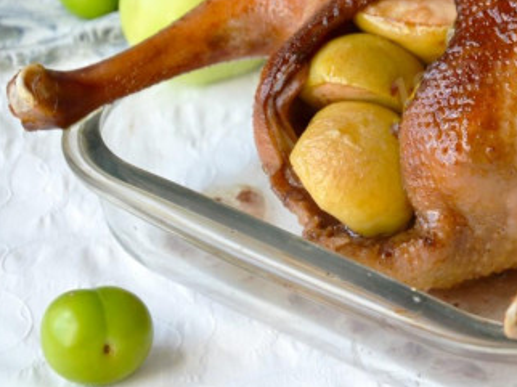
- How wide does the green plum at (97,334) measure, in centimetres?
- Around 4.1 cm across.
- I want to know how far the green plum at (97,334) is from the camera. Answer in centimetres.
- I'd say 79.7 cm.
